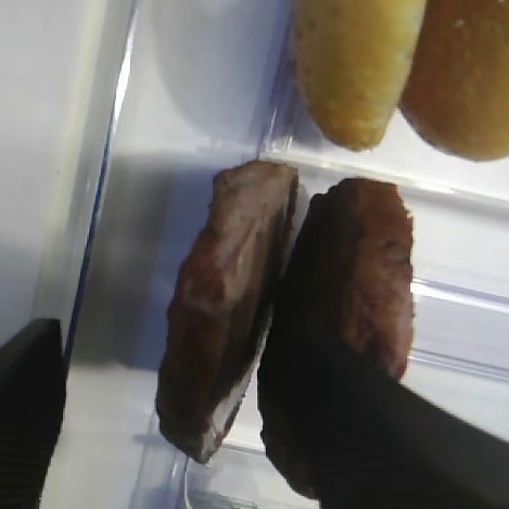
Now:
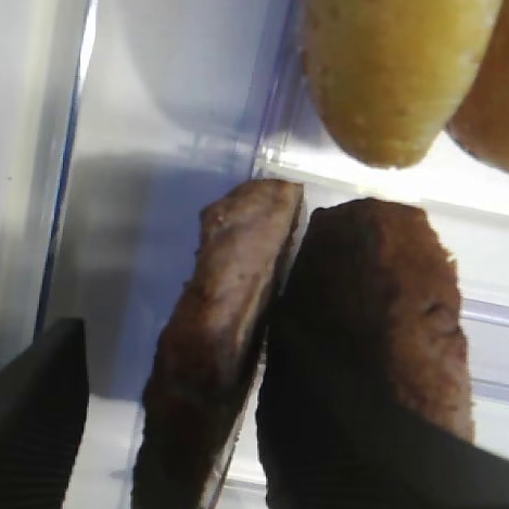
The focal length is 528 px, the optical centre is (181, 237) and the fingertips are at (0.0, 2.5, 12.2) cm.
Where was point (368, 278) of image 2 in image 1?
[344, 228]
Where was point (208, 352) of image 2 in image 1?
[216, 273]
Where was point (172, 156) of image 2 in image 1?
[192, 156]
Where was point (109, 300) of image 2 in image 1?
[134, 283]
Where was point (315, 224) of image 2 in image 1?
[313, 207]
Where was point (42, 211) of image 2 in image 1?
[82, 209]
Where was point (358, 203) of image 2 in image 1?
[345, 181]
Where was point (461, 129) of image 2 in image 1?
[419, 122]
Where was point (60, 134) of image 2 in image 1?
[101, 134]
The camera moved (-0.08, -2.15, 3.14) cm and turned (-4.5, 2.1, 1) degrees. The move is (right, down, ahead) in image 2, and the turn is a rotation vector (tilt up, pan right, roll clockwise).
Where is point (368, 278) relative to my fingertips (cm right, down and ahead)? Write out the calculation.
In image 1: (344, 228)
Lens distortion: small
With the camera's turn undone = (344, 228) rotated by (4.5, -2.1, -1) degrees = (323, 184)
Disparity in y = 184 - 278 = -94 px
Pixels from centre = 184 - 237 = -53 px
Depth = (focal length · move down - pixels from centre · move ahead) / disparity = (528 · (-2.15) - (-53) · 3.14) / (-94) = (-1135.2 - (-166.42)) / (-94) = -968.78 / (-94) = 10.3 cm
Right of the camera = (x - centre x) · depth / focal length = (368 - 181) · 10.3 / 528 = 3.6 cm
Down from the camera = (y - centre y) · depth / focal length = (278 - 237) · 10.3 / 528 = 0.8 cm
From the fingertips = (right, down, depth) - fingertips = (3.6, 0.8, 10.3) - (0.0, 2.5, 12.2) = (3.6, -1.7, -1.9) cm
Between the fingers? no
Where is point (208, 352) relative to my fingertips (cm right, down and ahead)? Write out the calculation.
In image 1: (216, 273)
Lens distortion: small
With the camera's turn undone = (216, 273) rotated by (4.5, -2.1, -1) degrees = (197, 231)
Disparity in y = 231 - 352 = -121 px
Pixels from centre = 231 - 237 = -6 px
Depth = (focal length · move down - pixels from centre · move ahead) / disparity = (528 · (-2.15) - (-6) · 3.14) / (-121) = (-1135.2 - (-18.84)) / (-121) = -1116.36 / (-121) = 9.2 cm
Right of the camera = (x - centre x) · depth / focal length = (208 - 181) · 9.2 / 528 = 0.5 cm
Down from the camera = (y - centre y) · depth / focal length = (352 - 237) · 9.2 / 528 = 2.0 cm
From the fingertips = (right, down, depth) - fingertips = (0.5, 2.0, 9.2) - (0.0, 2.5, 12.2) = (0.5, -0.5, -3.0) cm
Between the fingers? maybe
